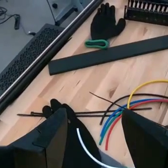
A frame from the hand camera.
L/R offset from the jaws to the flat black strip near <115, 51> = right: 89 mm
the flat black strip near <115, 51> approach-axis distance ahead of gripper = 400 mm
